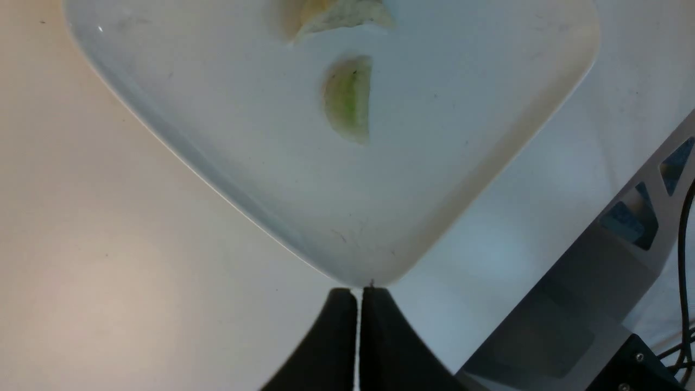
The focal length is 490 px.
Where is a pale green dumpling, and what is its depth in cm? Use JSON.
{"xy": [346, 95], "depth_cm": 27.5}
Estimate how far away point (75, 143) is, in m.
0.243
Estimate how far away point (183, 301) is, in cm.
27.0
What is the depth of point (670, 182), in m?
0.470
